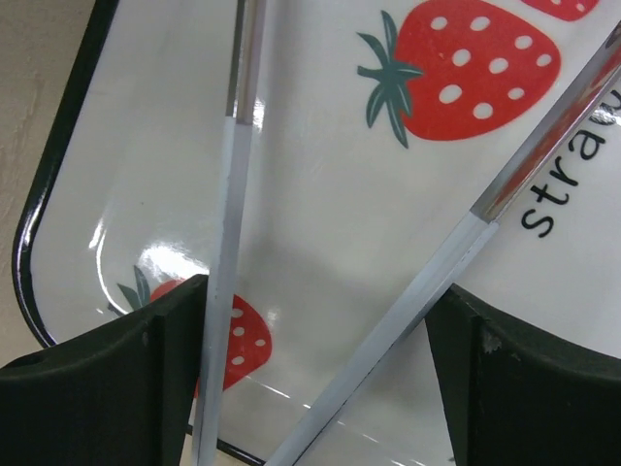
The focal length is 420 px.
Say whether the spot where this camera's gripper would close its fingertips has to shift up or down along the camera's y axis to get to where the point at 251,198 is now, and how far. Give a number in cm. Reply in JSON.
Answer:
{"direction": "up", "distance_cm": 3.0}

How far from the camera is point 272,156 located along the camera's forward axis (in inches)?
5.88

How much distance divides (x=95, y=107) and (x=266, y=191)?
0.07 metres

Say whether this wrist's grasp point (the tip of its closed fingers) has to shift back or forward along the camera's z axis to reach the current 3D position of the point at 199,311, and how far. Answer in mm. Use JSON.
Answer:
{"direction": "back", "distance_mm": 19}

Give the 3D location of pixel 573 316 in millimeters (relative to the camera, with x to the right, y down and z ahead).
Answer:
(94, 30, 146)

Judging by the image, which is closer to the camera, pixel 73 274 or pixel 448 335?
pixel 448 335

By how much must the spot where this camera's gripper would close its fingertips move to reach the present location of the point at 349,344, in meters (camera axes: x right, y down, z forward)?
(0.012, 0.024, 0.007)

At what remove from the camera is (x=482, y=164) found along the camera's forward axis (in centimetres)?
14.2

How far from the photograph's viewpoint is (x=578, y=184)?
5.48 inches

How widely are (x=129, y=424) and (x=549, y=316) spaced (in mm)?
138

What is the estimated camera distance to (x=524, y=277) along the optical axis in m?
0.15

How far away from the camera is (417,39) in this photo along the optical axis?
138 millimetres

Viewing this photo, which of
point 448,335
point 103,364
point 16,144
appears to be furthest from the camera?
point 16,144

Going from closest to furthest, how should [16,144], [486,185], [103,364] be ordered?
1. [103,364]
2. [486,185]
3. [16,144]

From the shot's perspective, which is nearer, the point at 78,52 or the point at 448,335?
the point at 448,335

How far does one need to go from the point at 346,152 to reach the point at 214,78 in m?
0.05

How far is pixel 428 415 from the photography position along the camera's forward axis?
0.16 m

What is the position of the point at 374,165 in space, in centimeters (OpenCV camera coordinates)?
(2.2, -2.3, 14.6)

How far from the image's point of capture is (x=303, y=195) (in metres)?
0.15

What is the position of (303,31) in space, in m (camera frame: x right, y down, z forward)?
(-0.002, -0.068, 0.142)

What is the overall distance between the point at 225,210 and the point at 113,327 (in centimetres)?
6.3

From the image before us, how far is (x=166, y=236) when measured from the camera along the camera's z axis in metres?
0.16

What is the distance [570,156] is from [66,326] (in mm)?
201

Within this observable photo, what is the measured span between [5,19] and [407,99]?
150 mm

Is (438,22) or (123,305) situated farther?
(123,305)

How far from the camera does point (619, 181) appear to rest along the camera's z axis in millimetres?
138

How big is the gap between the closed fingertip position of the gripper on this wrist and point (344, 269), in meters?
0.01
